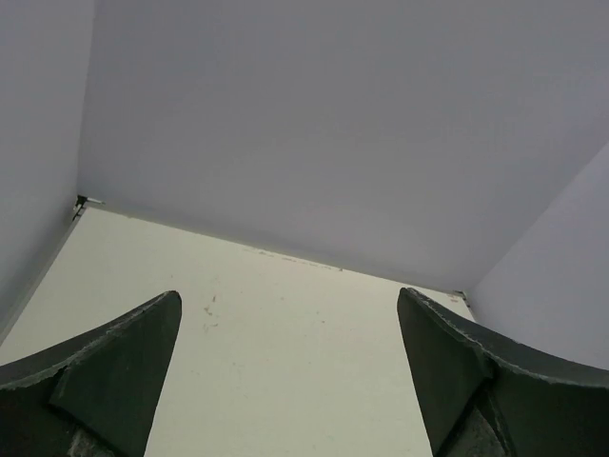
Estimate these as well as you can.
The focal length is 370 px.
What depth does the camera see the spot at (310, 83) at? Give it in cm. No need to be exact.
Around 76 cm
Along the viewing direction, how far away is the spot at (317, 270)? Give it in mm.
Around 1005 mm
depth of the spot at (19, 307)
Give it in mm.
Around 610 mm
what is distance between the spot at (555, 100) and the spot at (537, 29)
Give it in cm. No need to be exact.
Around 18 cm
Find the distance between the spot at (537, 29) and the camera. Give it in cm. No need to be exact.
Around 74 cm
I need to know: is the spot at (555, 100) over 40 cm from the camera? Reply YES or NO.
YES
